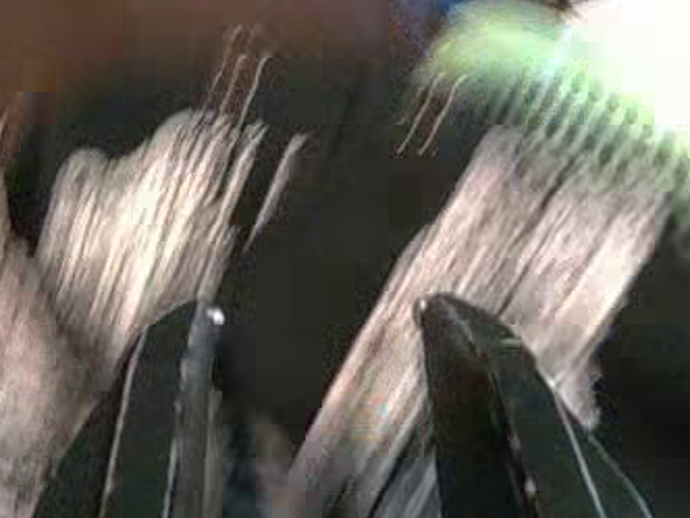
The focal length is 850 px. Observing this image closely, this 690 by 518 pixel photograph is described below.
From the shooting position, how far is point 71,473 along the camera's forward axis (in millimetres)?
78

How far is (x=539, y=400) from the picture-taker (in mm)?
89

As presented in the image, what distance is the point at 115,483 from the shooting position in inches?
2.91

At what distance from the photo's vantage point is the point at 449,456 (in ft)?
0.315

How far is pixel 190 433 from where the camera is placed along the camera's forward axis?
84 millimetres

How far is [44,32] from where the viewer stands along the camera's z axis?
328 mm

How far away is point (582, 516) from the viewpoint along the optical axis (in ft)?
0.250
